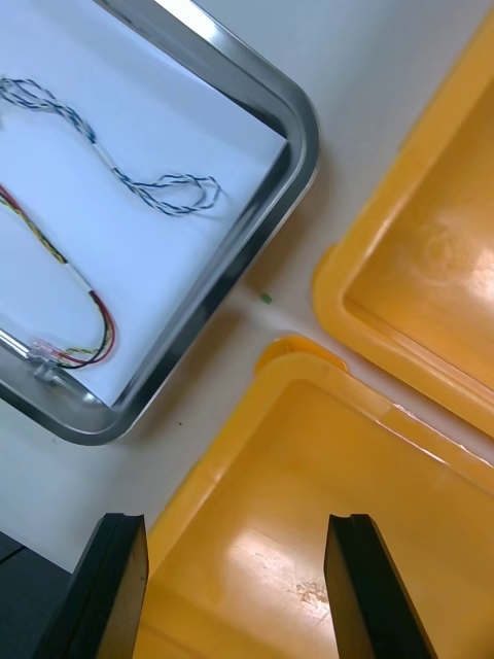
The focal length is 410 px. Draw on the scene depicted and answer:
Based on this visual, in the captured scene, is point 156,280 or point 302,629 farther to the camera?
point 302,629

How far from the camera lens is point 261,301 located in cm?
27.3

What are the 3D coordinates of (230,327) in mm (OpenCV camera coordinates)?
(-6, -1, 278)

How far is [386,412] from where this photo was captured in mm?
214

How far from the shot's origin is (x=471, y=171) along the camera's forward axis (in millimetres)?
245

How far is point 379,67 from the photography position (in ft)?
0.777

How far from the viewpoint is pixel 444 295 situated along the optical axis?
0.263 m

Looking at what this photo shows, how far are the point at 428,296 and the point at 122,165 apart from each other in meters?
0.213

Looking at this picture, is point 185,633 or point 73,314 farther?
point 185,633

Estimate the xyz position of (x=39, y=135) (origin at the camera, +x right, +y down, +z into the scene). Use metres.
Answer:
(-0.125, -0.122, 0.254)

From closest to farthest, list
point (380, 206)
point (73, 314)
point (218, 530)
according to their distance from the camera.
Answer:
point (380, 206) → point (73, 314) → point (218, 530)

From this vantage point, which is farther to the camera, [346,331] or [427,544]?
[427,544]

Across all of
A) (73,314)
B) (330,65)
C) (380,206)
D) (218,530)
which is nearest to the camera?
(380,206)

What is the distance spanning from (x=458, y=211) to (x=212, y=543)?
295 millimetres

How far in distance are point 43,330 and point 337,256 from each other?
20.7cm

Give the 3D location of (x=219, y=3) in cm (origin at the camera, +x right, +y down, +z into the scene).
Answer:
(-1.1, -19.0, 23.4)

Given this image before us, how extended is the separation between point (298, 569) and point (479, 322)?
0.753ft

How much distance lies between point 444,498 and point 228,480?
15.9cm

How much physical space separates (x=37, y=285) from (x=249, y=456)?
0.192 metres

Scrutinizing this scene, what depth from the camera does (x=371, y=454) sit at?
0.954 ft

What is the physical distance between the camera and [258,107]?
0.237m

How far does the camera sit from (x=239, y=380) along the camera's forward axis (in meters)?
0.287

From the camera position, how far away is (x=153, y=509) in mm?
316
